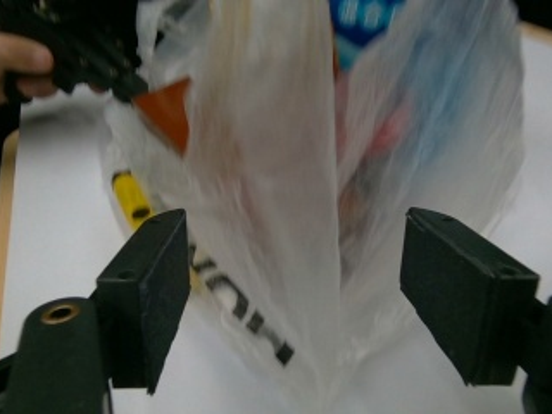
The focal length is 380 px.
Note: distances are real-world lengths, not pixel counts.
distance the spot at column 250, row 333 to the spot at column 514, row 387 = 120 mm
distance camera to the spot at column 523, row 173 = 254 mm
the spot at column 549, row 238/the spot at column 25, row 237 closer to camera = the spot at column 549, row 238
